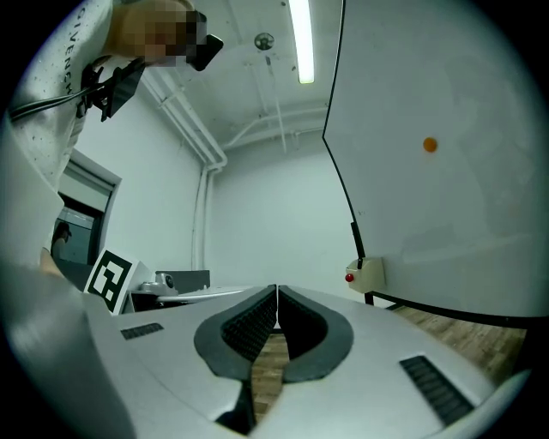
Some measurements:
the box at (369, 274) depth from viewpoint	37.2 centimetres
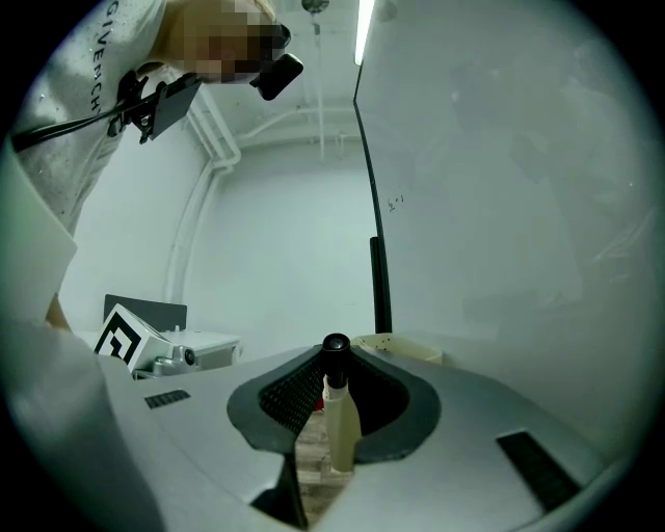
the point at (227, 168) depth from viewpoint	179.9 centimetres
